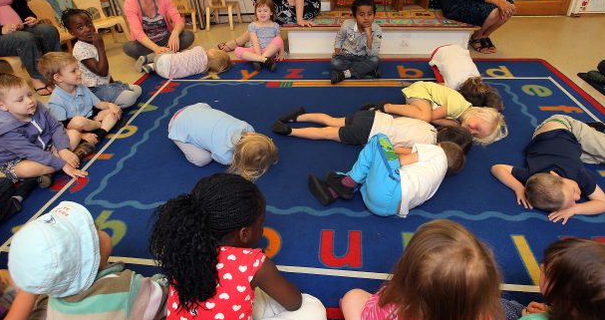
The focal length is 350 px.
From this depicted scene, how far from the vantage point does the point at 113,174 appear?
6.85 ft

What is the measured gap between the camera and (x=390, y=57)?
3.49 metres

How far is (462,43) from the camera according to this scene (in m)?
3.40

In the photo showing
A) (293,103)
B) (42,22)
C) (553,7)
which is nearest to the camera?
(293,103)

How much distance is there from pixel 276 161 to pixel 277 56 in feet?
5.87

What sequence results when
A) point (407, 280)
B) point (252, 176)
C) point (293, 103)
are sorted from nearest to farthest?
point (407, 280) < point (252, 176) < point (293, 103)

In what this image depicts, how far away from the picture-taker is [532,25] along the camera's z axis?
14.0ft

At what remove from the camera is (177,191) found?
1.92 metres

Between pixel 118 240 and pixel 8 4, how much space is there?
2767 mm

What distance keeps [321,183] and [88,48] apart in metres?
2.21

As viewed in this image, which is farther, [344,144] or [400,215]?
[344,144]

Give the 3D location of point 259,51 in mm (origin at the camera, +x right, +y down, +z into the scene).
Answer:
(-416, -1067, 3428)

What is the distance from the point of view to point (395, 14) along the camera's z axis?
367cm

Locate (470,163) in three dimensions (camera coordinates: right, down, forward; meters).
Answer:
(0.96, 0.02, 1.99)

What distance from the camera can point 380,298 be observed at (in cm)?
103

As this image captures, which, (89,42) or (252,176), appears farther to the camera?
(89,42)

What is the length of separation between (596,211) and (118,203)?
234cm

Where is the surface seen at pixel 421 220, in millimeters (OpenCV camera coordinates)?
(558, 283, 1655)

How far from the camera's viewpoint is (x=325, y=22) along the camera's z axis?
11.4 feet

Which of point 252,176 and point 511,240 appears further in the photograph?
point 252,176

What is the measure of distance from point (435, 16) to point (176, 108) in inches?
106

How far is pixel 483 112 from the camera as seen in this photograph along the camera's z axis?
6.79ft

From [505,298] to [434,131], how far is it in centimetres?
97
